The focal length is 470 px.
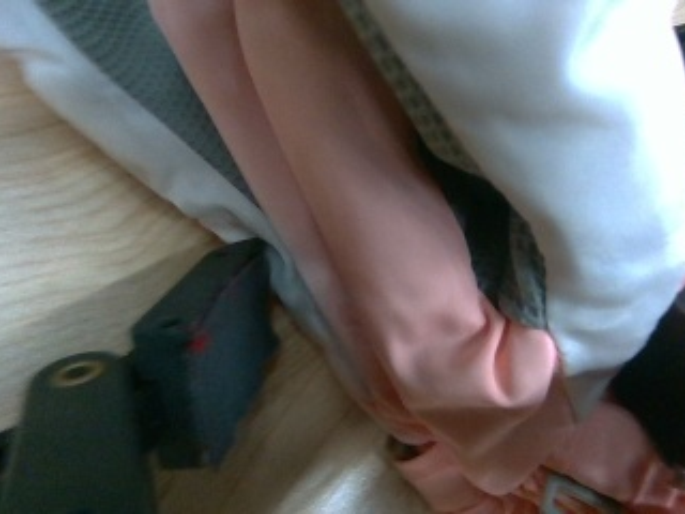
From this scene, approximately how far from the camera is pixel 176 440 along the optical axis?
0.07m

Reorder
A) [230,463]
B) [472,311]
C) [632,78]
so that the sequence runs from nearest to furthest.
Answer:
[632,78]
[472,311]
[230,463]

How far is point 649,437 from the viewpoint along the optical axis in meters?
0.08

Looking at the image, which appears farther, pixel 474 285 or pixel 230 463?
pixel 230 463

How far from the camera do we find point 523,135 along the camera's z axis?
0.05m

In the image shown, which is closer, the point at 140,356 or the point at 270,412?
the point at 140,356

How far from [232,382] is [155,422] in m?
0.01

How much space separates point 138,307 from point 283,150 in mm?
47

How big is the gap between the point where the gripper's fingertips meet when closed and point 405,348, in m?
0.04

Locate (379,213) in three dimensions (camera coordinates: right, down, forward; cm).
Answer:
(0.5, -0.6, 6.6)

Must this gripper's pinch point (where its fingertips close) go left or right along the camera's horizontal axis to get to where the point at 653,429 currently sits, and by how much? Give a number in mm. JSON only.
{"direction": "right", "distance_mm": 34}

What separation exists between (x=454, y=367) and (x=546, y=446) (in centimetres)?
2.4

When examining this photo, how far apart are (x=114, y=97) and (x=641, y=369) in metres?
0.10

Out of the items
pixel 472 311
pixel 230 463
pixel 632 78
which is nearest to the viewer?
pixel 632 78

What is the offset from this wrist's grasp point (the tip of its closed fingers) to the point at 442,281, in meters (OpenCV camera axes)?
(-0.005, -0.004, -0.044)

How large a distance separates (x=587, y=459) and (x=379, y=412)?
4.1 cm

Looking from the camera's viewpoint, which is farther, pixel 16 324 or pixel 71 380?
pixel 16 324

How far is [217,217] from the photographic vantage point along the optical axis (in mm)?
89

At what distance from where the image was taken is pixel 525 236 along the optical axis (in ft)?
0.21

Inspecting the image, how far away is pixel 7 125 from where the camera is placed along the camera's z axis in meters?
0.10

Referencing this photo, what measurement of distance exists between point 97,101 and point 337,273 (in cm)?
5.0

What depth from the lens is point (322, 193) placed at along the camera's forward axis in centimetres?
6.8

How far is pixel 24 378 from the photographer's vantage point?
8.5 centimetres

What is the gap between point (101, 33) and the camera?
0.08 m

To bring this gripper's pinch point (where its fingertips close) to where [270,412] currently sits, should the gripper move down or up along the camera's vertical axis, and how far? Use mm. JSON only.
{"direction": "down", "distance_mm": 25}

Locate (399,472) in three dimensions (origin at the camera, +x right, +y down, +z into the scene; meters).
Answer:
(0.013, 0.050, 0.107)

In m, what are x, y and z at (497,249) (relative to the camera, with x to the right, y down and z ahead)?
(0.024, -0.001, 0.069)
